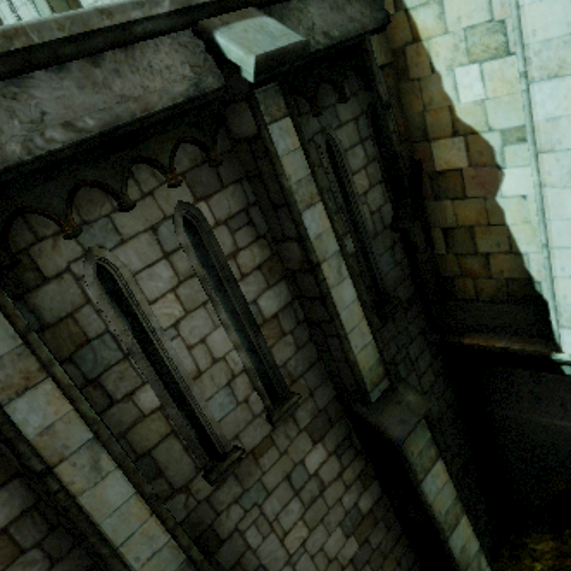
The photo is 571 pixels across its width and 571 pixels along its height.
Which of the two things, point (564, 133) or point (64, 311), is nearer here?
point (64, 311)

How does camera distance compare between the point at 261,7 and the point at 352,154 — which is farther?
the point at 352,154

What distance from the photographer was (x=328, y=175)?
6970 mm

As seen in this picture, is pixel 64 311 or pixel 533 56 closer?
pixel 64 311

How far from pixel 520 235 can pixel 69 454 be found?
5844 mm

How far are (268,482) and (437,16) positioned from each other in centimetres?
594

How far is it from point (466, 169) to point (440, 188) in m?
0.52

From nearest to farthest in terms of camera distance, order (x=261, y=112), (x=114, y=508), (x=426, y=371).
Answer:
(x=114, y=508) → (x=261, y=112) → (x=426, y=371)

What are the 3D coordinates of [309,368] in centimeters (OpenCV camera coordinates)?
(34, 105, 685)

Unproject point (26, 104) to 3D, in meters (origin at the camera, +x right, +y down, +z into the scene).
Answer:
(-1.83, -1.29, 4.61)

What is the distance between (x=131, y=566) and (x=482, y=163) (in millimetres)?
6073

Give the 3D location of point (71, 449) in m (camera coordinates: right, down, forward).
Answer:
(-1.61, 1.30, 4.55)

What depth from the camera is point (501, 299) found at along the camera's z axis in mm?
7790

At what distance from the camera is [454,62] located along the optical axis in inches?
270

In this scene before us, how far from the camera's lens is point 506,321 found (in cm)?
757

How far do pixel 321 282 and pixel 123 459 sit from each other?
2.72 meters

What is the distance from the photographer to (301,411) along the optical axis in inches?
266

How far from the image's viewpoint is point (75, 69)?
483 centimetres

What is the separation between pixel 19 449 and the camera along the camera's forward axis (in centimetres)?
430

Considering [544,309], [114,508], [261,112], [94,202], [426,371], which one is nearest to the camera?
[114,508]

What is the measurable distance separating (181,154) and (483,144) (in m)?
3.82

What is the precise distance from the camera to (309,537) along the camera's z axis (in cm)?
676

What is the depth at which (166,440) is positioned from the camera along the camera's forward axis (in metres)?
5.60
